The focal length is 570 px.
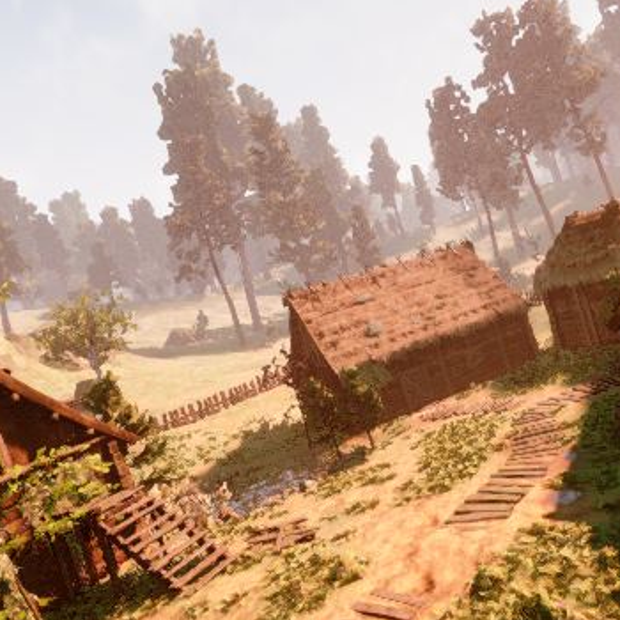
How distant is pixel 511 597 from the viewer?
9002 millimetres

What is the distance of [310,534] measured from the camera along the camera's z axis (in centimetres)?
1485

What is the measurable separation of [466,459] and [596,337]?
13.4m

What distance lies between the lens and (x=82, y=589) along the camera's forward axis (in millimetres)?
16997

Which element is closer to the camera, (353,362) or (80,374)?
(353,362)

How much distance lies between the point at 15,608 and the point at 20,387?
7.93 m

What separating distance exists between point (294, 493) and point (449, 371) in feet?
41.3

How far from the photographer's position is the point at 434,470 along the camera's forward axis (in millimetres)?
16771

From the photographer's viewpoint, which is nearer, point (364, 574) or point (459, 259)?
point (364, 574)

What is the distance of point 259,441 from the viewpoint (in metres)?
33.1

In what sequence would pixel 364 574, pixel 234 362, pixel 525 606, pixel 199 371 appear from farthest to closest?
pixel 234 362 → pixel 199 371 → pixel 364 574 → pixel 525 606

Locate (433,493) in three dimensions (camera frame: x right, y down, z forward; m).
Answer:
(3.36, 4.91, 14.97)

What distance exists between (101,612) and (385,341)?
18208mm

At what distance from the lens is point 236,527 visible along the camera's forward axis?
19.3m

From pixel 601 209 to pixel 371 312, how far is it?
510 inches

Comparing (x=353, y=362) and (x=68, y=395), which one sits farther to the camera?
(x=68, y=395)

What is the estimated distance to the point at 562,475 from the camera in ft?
43.5

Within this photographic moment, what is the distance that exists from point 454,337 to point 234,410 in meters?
17.1

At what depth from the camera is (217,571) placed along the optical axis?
47.1ft

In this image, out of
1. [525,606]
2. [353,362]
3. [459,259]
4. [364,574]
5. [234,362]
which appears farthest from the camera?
[234,362]

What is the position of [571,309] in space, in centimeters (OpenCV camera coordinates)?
(1318, -2, 2685)

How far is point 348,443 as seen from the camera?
91.0 ft

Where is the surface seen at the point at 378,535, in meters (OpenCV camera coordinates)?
(1.73, 5.46, 13.75)
